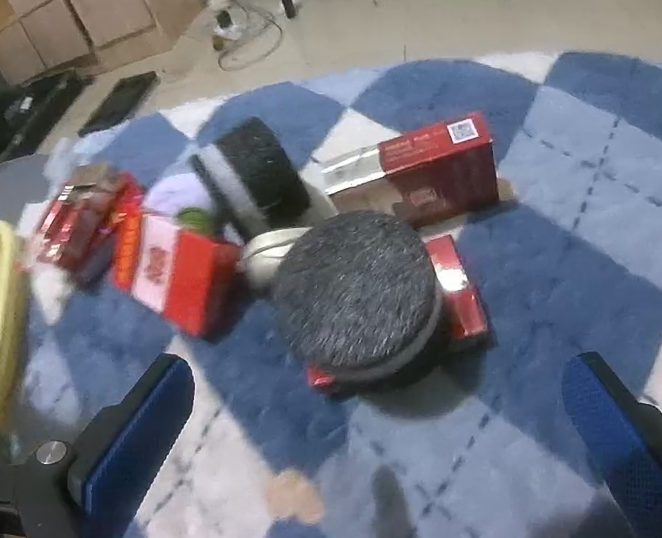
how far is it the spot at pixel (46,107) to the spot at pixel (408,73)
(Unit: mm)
1680 millimetres.

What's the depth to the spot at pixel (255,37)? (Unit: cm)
138.4 centimetres.

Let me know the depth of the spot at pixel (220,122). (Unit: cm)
36.0 centimetres.

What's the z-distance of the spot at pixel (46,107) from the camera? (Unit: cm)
143.1 centimetres.

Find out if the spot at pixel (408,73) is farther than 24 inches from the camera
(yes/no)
No.

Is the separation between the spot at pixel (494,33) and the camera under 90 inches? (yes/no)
Yes.

